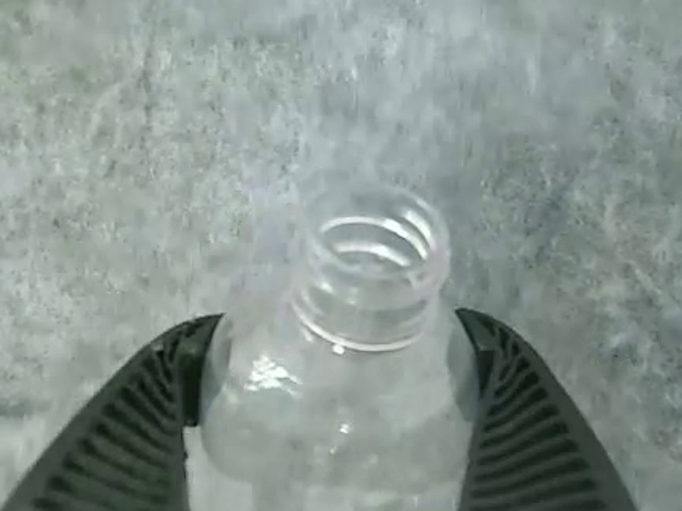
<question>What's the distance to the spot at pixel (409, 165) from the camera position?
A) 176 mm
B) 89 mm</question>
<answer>A) 176 mm</answer>
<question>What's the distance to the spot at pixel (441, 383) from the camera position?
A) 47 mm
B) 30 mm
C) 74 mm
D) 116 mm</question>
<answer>D) 116 mm</answer>
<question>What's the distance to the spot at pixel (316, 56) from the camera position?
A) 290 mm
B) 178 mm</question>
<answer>B) 178 mm</answer>
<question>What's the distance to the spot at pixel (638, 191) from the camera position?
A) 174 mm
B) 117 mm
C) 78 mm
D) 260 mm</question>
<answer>A) 174 mm</answer>
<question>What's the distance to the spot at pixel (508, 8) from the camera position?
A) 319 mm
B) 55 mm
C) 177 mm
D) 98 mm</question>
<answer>C) 177 mm</answer>
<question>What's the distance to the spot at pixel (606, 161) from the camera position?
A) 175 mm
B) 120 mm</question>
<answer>A) 175 mm</answer>
